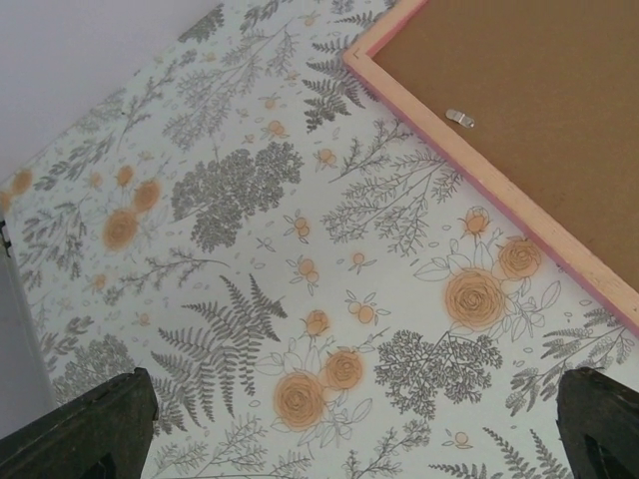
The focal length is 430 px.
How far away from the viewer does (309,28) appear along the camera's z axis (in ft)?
1.313

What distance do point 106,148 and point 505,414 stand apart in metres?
0.437

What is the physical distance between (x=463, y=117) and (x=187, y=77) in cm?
27.8

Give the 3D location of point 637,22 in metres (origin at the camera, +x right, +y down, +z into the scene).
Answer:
(0.230, -0.157, 0.295)

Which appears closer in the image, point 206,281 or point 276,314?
point 276,314

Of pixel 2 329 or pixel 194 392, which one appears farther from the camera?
pixel 2 329

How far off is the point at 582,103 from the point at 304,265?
0.772ft

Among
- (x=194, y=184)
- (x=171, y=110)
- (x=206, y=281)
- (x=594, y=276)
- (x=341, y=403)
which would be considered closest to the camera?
(x=594, y=276)

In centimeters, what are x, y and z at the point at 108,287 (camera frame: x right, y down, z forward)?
(-19.3, 4.5, 40.8)

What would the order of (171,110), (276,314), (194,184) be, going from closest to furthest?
(276,314) < (194,184) < (171,110)

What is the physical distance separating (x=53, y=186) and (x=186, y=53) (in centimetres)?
19.8

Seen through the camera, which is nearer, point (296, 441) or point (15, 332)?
point (296, 441)

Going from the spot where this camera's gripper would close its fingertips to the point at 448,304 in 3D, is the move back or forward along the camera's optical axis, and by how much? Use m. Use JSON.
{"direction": "forward", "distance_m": 0.202}

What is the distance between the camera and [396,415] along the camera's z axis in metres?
0.291

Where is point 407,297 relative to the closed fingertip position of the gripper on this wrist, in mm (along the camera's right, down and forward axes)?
(56, 8, 213)

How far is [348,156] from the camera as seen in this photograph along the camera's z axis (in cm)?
35.3

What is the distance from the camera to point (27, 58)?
1.330 ft

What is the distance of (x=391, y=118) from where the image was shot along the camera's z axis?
34.8 centimetres

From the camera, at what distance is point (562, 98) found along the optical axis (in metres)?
0.298

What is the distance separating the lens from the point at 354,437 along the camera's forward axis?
0.977ft

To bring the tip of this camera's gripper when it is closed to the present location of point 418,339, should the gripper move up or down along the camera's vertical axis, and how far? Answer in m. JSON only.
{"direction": "down", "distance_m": 0.036}

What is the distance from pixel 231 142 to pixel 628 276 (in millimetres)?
327

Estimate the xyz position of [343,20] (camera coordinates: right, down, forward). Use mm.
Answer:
(23, -198, 388)

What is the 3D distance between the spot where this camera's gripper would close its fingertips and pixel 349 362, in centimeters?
22.4

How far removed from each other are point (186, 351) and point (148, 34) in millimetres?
316

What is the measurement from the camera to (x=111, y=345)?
0.391m

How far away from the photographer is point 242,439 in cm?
32.7
